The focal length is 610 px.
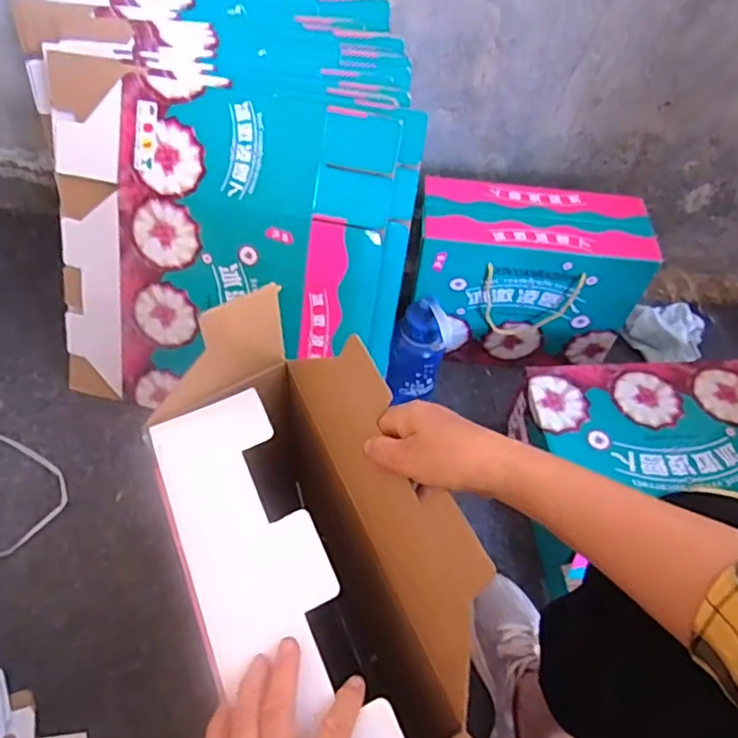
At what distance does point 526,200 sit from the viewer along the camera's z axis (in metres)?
0.919

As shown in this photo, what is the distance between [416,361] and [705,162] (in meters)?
0.605

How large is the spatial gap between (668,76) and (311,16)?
526 mm

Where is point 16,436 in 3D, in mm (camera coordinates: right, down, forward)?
(-525, 100, 907)

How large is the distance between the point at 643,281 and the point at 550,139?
276 mm

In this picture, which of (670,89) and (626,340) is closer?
(670,89)

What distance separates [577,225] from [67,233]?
0.743 metres

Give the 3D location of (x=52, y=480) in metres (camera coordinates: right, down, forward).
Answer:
(-0.448, 0.157, 0.863)

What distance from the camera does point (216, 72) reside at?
2.553 ft

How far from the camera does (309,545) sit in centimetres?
44.6

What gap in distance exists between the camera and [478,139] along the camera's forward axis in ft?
3.181

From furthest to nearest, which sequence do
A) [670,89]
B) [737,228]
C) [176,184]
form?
[737,228] > [670,89] > [176,184]

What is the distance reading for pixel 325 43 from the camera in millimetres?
797

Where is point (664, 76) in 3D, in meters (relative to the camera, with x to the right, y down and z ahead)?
(0.434, -0.430, 0.895)

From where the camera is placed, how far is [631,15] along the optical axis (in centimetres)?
83.1

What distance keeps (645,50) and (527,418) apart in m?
0.550

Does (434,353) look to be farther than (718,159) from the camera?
No

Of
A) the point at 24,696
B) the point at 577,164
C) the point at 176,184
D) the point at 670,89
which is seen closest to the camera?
the point at 24,696

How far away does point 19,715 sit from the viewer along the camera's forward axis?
653 millimetres

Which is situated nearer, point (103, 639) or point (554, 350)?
point (103, 639)

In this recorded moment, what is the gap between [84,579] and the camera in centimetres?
78.3

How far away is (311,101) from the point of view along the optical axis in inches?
30.02

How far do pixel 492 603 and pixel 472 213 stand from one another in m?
0.535
